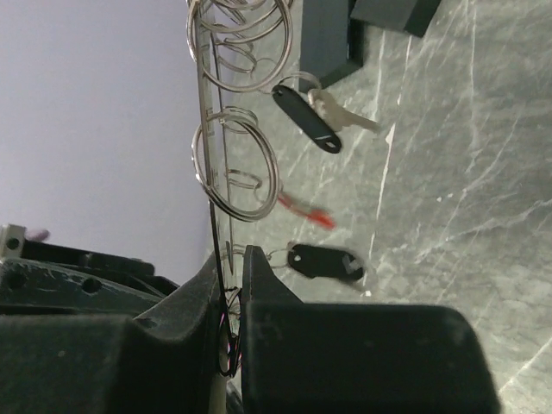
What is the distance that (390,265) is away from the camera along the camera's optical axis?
0.372 m

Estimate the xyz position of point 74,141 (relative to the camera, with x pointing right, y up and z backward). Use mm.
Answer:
(-393, 127, -706)

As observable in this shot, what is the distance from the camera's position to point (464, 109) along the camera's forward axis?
323 millimetres

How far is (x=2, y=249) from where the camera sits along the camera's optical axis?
7.03 inches

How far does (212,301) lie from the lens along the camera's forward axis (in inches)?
3.37

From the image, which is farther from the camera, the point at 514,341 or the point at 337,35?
the point at 337,35

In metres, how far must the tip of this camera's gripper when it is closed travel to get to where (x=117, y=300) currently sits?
0.083

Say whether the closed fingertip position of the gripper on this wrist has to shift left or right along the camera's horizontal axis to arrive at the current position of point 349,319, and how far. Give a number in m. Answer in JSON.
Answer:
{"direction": "right", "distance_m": 0.020}

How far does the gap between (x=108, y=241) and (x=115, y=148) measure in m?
0.191

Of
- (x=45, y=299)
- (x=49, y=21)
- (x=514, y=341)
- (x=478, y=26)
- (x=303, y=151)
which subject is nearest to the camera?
(x=45, y=299)

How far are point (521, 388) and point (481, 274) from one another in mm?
79

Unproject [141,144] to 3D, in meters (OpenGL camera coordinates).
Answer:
(-0.281, 0.131, -0.767)

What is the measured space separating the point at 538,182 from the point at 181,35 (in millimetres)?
728

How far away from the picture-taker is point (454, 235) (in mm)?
317

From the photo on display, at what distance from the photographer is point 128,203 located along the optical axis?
76.8 cm

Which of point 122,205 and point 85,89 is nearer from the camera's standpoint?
point 85,89

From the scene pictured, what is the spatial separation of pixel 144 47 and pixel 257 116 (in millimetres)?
294

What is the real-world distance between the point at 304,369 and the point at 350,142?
43.3cm

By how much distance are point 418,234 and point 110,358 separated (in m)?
0.348

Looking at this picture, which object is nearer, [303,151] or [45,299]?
[45,299]

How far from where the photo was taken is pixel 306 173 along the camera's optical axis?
520 millimetres

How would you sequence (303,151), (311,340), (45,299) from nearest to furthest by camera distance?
(311,340) → (45,299) → (303,151)

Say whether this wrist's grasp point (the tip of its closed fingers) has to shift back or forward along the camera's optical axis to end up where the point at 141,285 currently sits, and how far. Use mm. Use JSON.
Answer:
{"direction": "forward", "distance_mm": 75}

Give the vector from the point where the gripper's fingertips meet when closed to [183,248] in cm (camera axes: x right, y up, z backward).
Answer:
(-19.7, -7.6, -68.9)

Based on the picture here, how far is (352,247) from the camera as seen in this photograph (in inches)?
16.63

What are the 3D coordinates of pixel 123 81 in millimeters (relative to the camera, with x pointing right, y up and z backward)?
(-308, 254, -736)

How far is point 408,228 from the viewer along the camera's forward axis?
359mm
